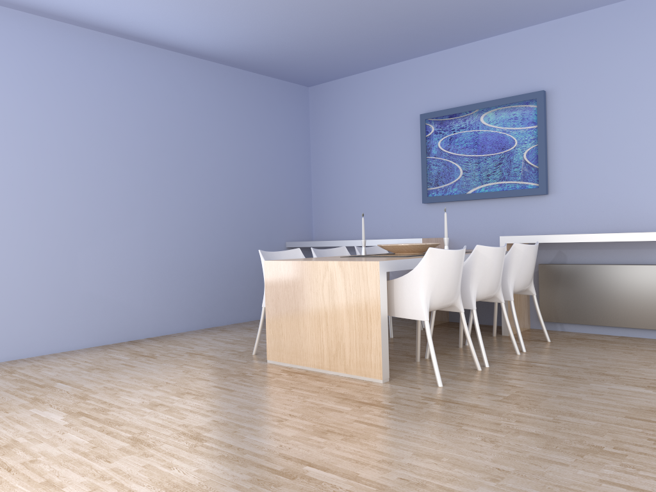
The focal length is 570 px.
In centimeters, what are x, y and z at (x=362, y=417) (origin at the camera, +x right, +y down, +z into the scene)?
(16, 82, 271)

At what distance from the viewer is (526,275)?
14.1 feet

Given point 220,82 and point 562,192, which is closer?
point 562,192

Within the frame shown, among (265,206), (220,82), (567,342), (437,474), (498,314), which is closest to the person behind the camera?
(437,474)

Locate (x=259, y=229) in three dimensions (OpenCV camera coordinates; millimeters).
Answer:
(-755, -179, 6225)

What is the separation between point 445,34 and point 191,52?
7.93 feet

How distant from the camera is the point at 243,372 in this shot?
3.72 metres

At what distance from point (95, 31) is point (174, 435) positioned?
379 centimetres

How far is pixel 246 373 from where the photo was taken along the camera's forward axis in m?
3.70

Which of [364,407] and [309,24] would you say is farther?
[309,24]

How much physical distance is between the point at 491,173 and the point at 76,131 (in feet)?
12.0

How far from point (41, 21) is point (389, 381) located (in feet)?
12.8

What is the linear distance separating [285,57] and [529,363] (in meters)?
3.76

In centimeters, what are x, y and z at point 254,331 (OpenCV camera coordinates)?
(-70, 81, 540)

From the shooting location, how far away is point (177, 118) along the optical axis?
546 centimetres

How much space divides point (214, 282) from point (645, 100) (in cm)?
416

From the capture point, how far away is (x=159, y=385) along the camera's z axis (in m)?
3.44

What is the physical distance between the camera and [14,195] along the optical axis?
172 inches

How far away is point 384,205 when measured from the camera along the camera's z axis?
6157 mm

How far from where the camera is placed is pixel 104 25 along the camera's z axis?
4.76m

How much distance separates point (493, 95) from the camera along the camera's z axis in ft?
17.4

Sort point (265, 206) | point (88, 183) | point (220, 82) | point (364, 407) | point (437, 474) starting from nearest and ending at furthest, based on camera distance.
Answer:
point (437, 474)
point (364, 407)
point (88, 183)
point (220, 82)
point (265, 206)

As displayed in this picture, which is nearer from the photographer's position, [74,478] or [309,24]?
[74,478]
